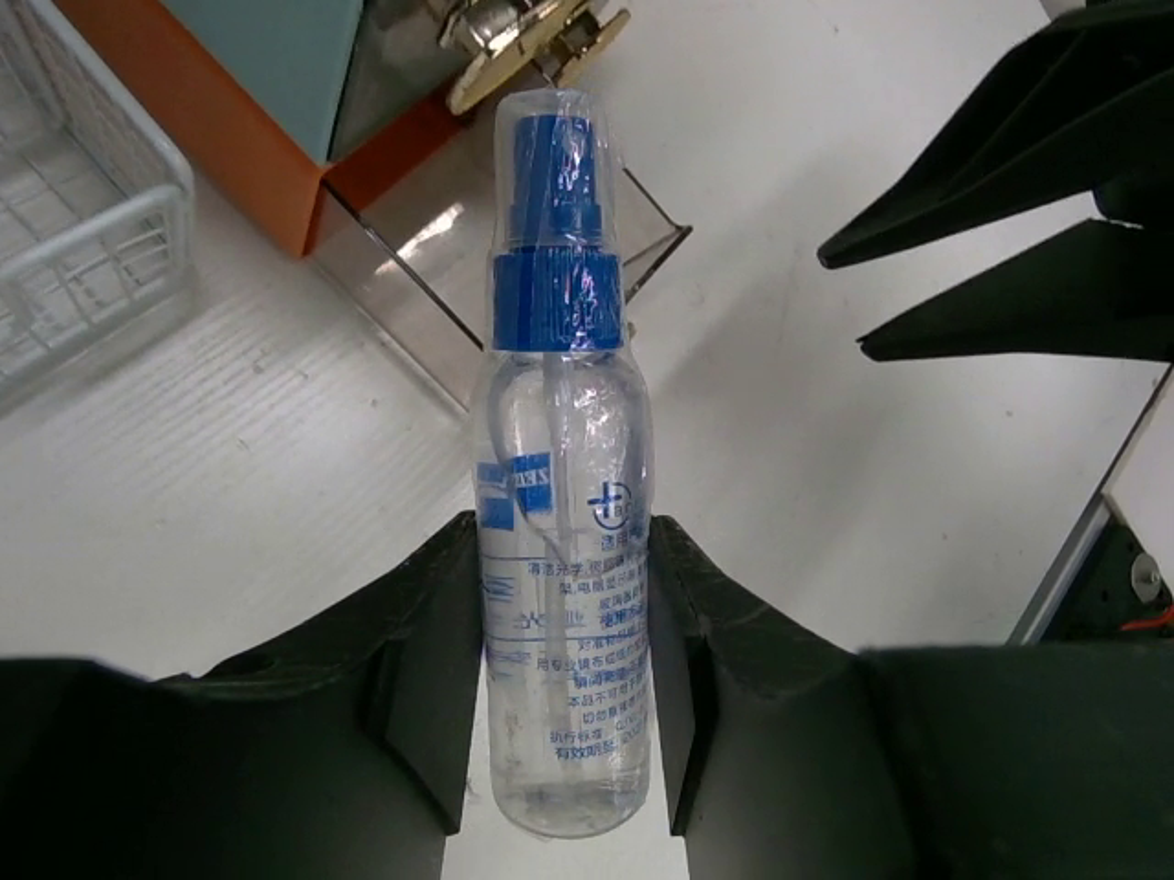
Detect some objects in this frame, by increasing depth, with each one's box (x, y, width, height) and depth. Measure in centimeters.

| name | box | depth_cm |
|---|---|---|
| orange box | [57, 0, 405, 257] | 19.1 |
| white plastic basket | [0, 0, 193, 400] | 22.2 |
| clear plastic box | [314, 104, 378, 305] | 26.5 |

